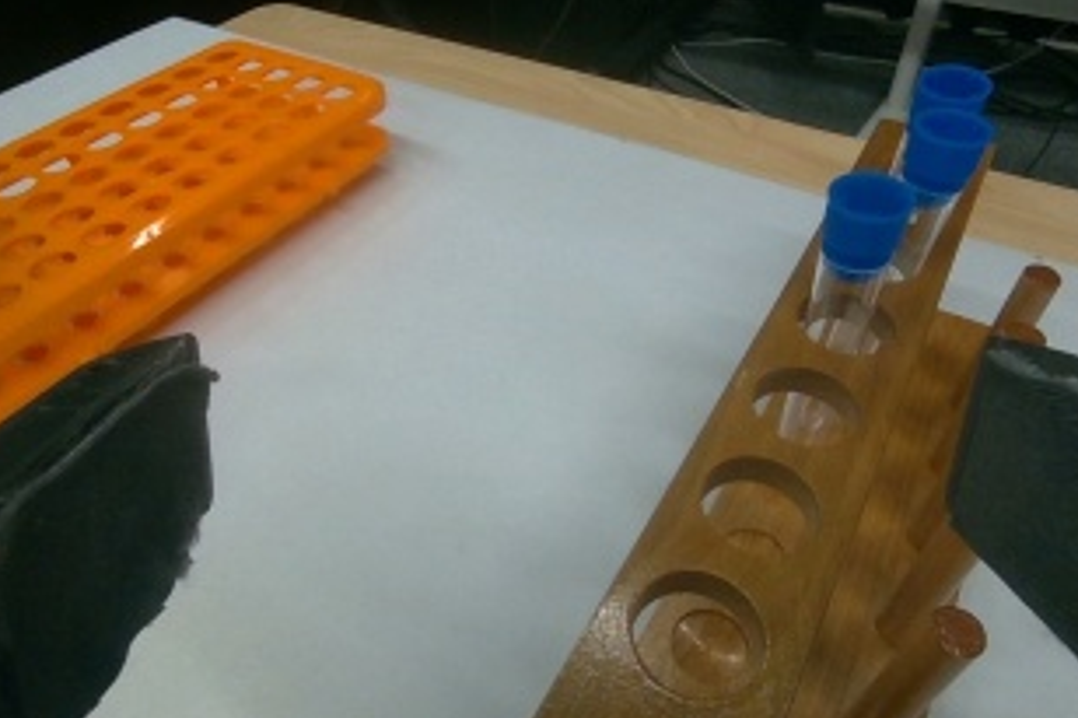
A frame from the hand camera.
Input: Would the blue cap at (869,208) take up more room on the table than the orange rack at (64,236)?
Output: no
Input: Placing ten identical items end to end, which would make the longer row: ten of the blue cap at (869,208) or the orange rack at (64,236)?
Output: the orange rack
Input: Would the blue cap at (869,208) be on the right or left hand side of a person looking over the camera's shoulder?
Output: right
